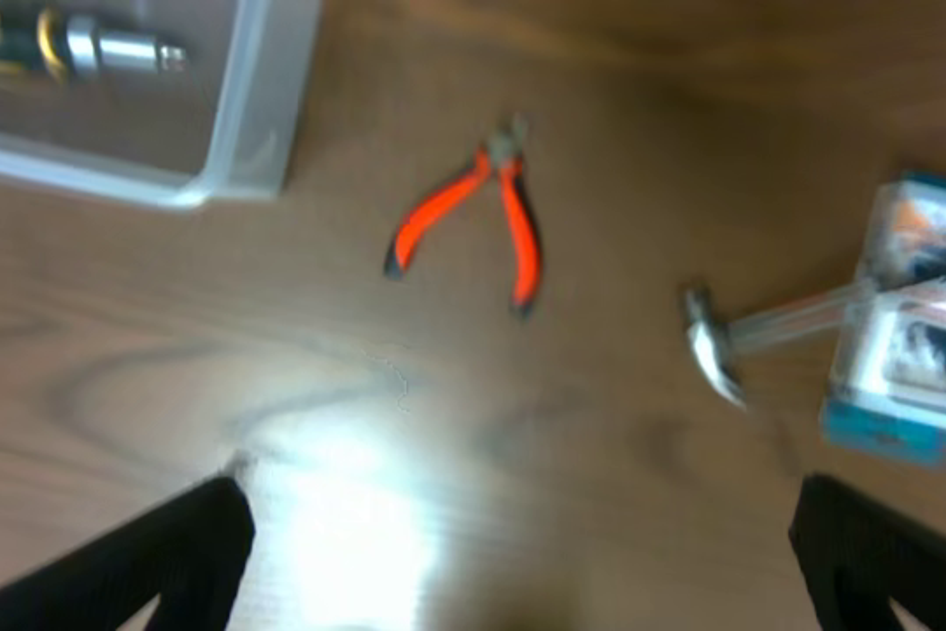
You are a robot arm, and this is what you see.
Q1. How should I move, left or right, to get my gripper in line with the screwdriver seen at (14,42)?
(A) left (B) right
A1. (A)

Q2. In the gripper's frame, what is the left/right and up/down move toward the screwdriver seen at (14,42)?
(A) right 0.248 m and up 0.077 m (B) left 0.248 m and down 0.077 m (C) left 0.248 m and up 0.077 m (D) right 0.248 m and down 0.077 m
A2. (C)

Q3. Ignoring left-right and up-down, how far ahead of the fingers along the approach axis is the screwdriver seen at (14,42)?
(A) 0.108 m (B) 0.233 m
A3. (B)

